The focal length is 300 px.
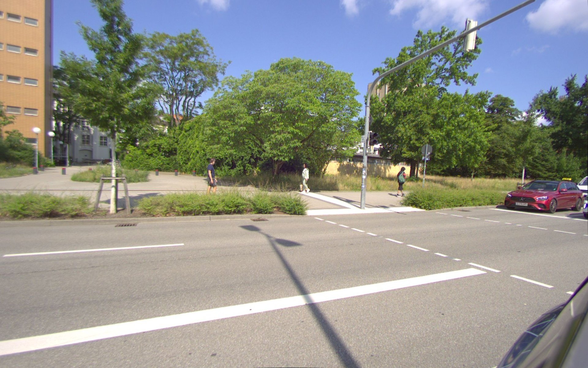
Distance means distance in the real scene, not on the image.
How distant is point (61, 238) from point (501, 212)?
1564cm

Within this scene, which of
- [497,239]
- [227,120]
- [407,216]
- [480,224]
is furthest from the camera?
[227,120]

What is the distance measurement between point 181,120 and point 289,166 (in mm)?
19979

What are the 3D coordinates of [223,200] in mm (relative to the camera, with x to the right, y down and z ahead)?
(-2212, 623, 10131)

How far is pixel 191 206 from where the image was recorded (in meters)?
9.66

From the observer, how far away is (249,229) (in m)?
7.92

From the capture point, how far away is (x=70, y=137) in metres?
74.2

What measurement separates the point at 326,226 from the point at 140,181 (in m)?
15.2

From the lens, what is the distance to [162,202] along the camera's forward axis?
30.8ft

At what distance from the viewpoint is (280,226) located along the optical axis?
28.0 feet

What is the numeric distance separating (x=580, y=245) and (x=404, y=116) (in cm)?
2071

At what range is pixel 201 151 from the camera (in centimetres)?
2674

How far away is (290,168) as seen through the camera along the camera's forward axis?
91.4 ft

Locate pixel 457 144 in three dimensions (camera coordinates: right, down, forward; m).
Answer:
(13.36, -2.78, 24.27)

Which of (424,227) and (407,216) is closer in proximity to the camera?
(424,227)

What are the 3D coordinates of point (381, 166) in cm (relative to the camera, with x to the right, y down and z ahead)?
(1216, -178, 4049)

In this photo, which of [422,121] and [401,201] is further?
[422,121]

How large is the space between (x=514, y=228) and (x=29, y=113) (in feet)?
166

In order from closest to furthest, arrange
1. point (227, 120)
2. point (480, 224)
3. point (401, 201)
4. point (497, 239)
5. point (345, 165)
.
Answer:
1. point (497, 239)
2. point (480, 224)
3. point (401, 201)
4. point (227, 120)
5. point (345, 165)

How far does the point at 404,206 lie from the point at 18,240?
13386 mm

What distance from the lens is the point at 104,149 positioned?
3087 inches

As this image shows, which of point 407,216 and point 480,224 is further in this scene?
point 407,216

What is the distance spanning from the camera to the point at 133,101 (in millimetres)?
9221
